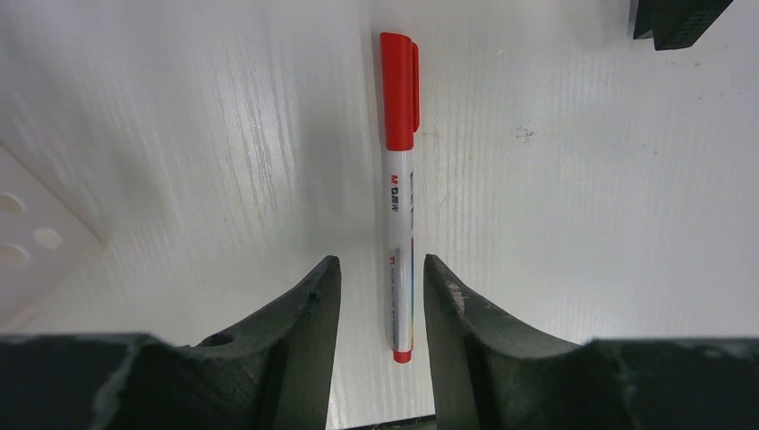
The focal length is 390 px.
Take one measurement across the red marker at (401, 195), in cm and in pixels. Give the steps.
Physical size ~ 14.4 cm
Opposite edges: (399, 34), (405, 361)
Size in the image = sqrt((405 - 399)**2 + (361 - 34)**2) = 327 px
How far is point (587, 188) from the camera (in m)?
0.17
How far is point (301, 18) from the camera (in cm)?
13.8
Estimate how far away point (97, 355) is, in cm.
3.3
